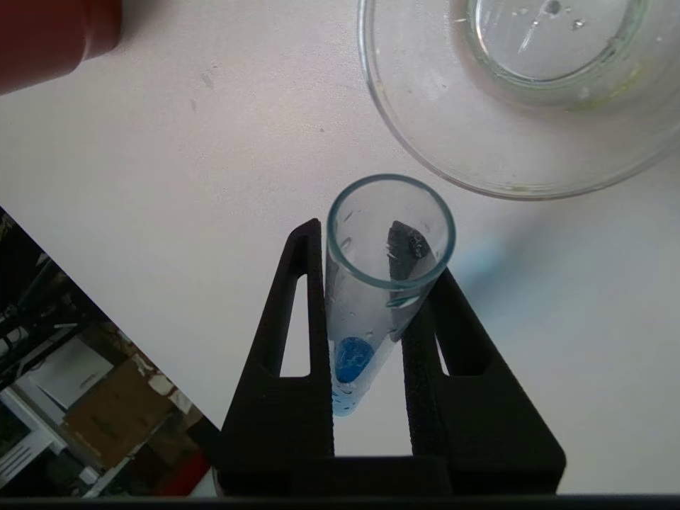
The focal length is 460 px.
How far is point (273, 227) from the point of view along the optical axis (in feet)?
0.825

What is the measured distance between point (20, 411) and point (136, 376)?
611 millimetres

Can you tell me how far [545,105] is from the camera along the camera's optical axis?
15.5 cm

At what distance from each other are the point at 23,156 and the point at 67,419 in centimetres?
216.7

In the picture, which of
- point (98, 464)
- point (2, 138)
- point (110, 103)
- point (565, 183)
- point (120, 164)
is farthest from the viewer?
point (98, 464)

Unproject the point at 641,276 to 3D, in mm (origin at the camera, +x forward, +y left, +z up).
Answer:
(170, -110, -8)

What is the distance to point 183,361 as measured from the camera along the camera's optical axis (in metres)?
0.402

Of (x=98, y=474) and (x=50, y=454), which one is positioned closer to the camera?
(x=98, y=474)

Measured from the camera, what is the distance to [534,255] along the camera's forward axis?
0.612 feet

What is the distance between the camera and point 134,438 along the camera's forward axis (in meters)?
2.211

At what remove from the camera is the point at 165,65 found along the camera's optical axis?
0.227 m

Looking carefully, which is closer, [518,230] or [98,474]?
[518,230]

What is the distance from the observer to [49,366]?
92.63 inches

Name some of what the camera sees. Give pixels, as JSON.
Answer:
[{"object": "beaker", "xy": [438, 152]}]

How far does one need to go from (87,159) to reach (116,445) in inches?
89.49

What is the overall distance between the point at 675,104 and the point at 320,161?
0.132m

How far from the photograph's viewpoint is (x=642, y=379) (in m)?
0.192

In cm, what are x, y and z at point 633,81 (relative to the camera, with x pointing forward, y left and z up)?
(14.0, -8.9, 5.3)
